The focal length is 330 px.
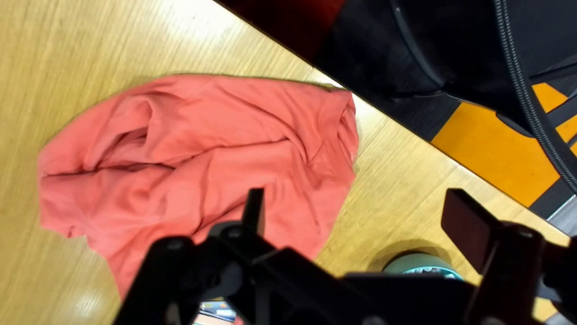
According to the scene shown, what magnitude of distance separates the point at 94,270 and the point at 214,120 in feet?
1.428

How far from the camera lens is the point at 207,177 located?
1.805 feet

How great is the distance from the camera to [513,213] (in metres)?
0.630

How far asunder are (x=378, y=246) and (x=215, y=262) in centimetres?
60.5

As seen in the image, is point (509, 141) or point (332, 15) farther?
point (509, 141)

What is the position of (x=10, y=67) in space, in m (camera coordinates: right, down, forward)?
(-0.419, -0.145, 0.495)

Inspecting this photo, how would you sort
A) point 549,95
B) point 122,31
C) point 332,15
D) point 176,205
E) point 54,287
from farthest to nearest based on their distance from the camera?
point 549,95 > point 332,15 > point 54,287 > point 176,205 > point 122,31

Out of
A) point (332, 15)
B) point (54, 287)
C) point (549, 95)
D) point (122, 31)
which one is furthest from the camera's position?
point (549, 95)

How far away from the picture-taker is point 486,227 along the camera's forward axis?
12.6 cm

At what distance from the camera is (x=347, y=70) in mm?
1276

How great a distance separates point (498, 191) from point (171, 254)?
0.660m

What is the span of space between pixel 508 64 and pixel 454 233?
0.952 ft

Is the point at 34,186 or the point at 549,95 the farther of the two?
the point at 549,95

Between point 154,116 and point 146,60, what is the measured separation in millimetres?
95

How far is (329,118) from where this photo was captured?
49.8cm

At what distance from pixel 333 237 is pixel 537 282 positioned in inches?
23.04

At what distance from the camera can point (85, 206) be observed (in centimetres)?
52.9

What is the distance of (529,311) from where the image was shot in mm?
73

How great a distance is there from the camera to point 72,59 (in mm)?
491

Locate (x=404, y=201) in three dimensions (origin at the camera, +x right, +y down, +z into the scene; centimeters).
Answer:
(21.2, 7.1, 62.0)

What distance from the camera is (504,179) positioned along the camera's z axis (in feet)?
4.849

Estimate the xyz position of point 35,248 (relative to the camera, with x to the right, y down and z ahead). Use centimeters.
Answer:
(-50.5, 16.8, 65.5)

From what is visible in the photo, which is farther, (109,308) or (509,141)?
(509,141)
